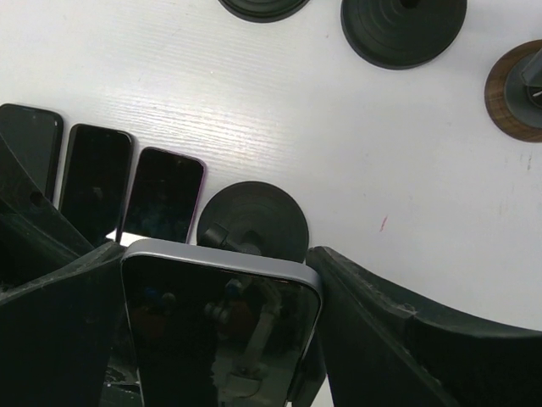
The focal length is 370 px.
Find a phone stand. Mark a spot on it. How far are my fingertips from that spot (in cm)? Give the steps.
Where the fingertips would meet: at (216, 247), depth ~ 14.9 cm
Phone stand: at (400, 31), depth ~ 34.0 cm
Ahead = object depth - fingertip depth = 34.0 - 14.9 = 19.1 cm
Right of the fingertips ~ 17.0 cm
Down from the fingertips ~ -17.8 cm
Total distance = sqrt(ahead**2 + right**2 + down**2) = sqrt(19.1**2 + 17.0**2 + (-17.8)**2) = 31.2 cm
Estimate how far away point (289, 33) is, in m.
0.365
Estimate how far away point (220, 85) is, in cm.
37.4
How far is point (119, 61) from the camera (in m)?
0.384
